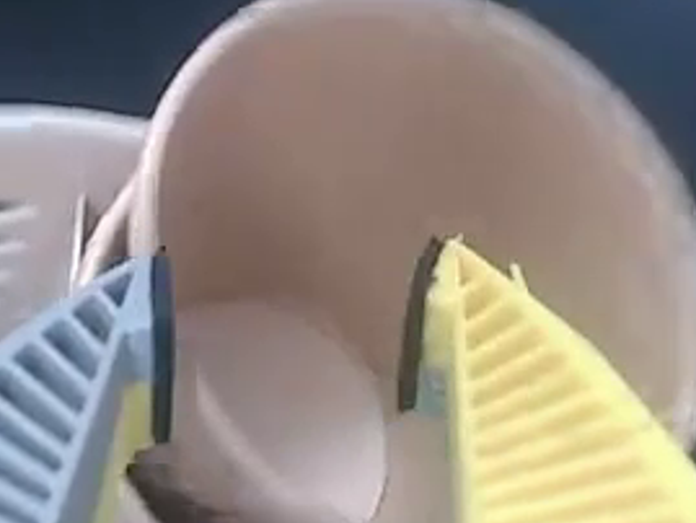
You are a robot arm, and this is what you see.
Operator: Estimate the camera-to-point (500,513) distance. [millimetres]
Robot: 98 millimeters
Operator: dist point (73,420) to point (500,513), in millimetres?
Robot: 37 millimeters
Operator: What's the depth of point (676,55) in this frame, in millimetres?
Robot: 517 millimeters
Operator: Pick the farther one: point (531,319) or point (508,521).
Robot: point (531,319)
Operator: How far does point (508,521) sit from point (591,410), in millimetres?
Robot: 16 millimeters
